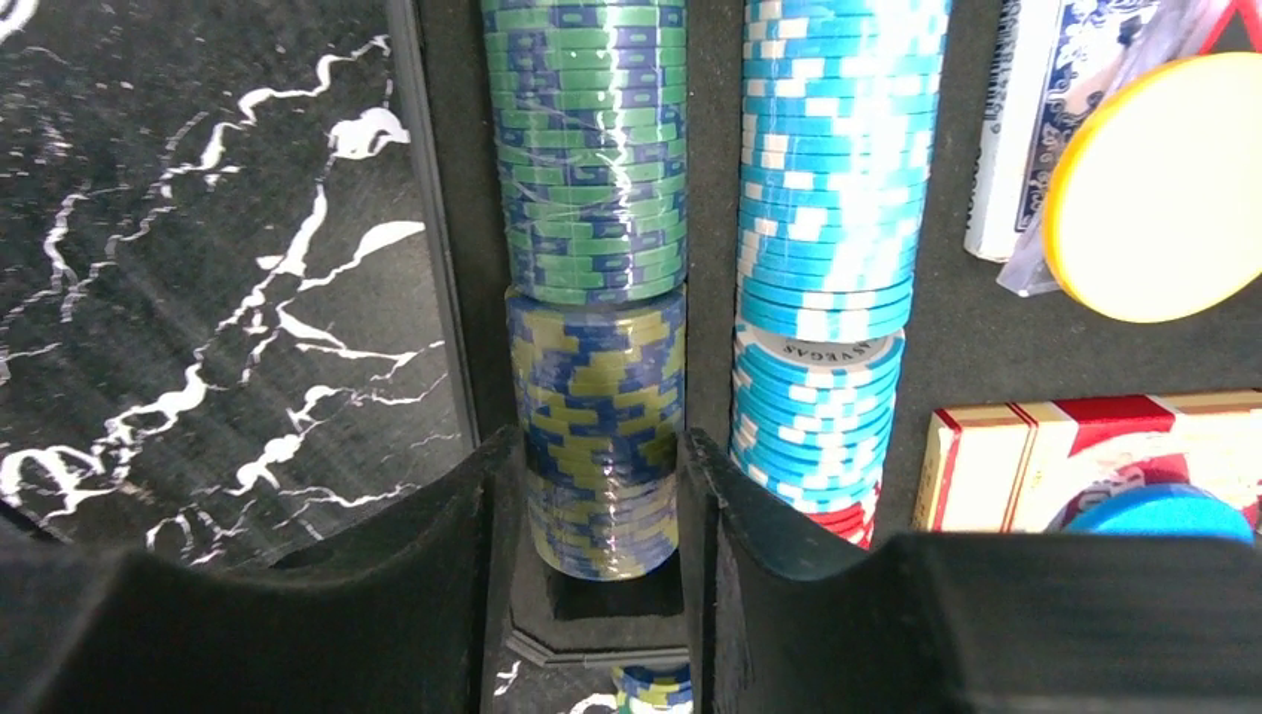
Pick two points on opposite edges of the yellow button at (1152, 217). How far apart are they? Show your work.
Real span: about 4.8 cm
Edges: (1152, 72), (1152, 322)
Span in pixels = 322 - 72 = 250 px
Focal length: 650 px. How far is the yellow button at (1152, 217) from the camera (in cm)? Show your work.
Depth = focal length * real span / span in pixels = 650 * 4.8 / 250 = 12.5 cm
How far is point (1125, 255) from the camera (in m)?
0.125
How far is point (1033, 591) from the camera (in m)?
0.032
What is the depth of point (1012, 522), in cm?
17.1
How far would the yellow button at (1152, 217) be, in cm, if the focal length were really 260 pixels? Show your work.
Depth = focal length * real span / span in pixels = 260 * 4.8 / 250 = 5.0 cm
